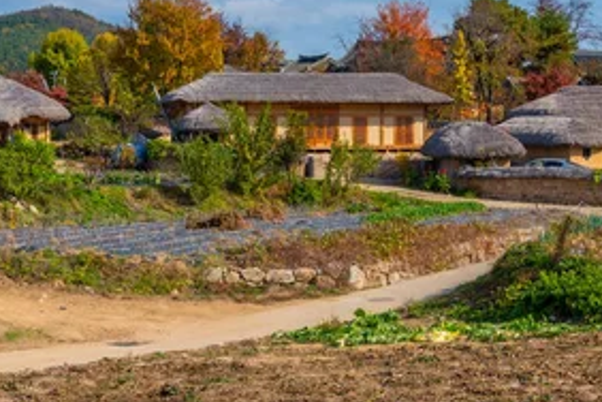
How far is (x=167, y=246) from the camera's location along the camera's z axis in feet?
66.8

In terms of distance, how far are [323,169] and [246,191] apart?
750 centimetres

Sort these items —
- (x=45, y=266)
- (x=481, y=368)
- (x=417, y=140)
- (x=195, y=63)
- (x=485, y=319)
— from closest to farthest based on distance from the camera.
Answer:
(x=481, y=368), (x=485, y=319), (x=45, y=266), (x=417, y=140), (x=195, y=63)

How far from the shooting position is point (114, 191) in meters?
25.9

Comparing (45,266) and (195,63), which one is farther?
(195,63)

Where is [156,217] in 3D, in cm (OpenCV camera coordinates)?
(-294, 32, 2493)

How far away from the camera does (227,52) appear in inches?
2537

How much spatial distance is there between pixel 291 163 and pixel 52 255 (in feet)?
36.5

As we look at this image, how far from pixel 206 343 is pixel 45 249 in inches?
224

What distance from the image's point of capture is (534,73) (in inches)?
2108

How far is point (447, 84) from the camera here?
49525 millimetres

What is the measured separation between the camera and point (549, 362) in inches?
432

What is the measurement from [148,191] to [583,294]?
14.3m

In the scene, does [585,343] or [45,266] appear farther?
[45,266]

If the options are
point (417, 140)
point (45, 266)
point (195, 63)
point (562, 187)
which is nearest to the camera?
point (45, 266)

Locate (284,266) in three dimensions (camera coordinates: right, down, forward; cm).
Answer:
(-24, 101, 1863)

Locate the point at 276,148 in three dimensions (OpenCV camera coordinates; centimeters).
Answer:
(-58, -126, 2876)

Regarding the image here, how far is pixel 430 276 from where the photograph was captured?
19360mm

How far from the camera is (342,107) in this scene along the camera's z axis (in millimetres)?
39293

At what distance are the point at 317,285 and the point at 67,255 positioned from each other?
3793 mm

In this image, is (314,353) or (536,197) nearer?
(314,353)

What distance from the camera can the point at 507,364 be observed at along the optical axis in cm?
1098

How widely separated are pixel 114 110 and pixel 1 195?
76.3 ft
